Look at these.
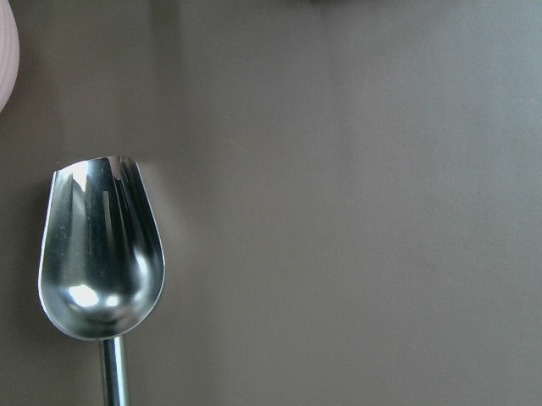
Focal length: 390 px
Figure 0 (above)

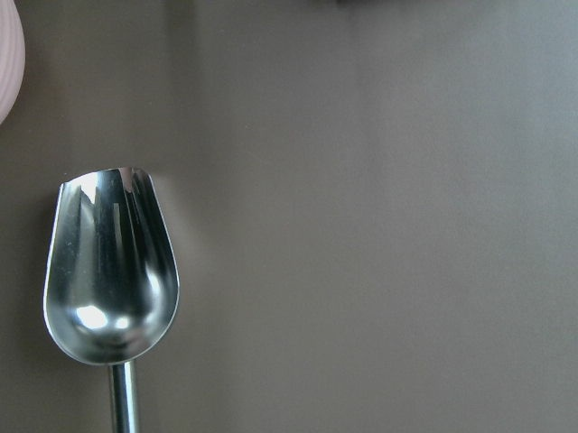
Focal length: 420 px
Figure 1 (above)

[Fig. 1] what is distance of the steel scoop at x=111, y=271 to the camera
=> 31.4 centimetres
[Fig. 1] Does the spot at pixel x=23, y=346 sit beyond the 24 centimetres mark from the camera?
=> Yes
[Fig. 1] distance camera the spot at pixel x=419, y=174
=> 34.0 centimetres
